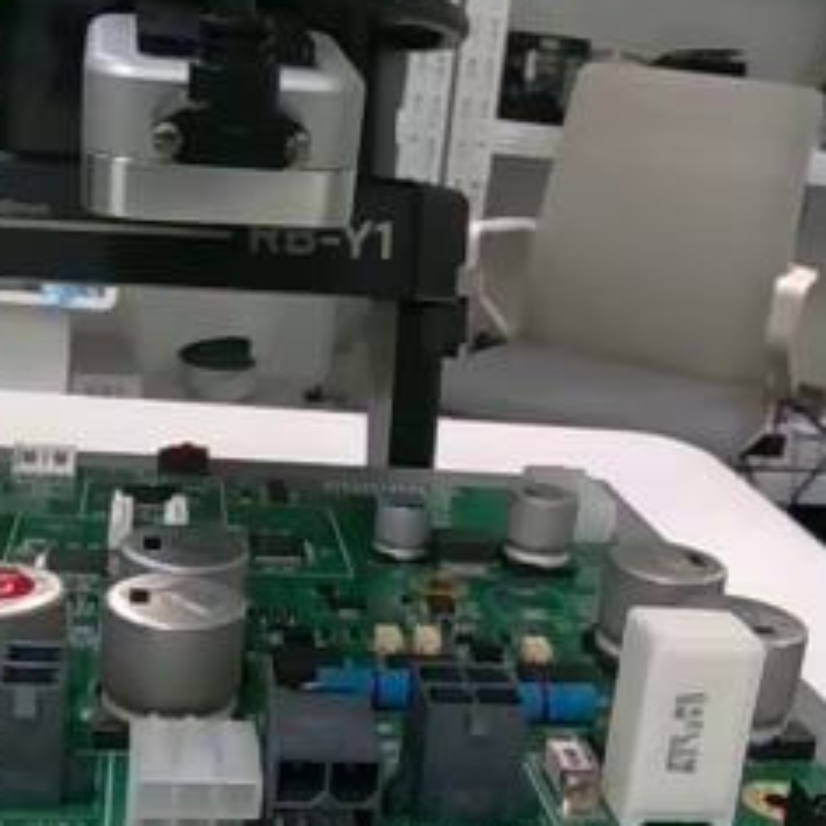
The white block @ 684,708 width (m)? approx. 0.015 m
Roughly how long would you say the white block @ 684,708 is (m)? approx. 0.025 m
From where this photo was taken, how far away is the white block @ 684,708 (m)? approx. 0.156 m
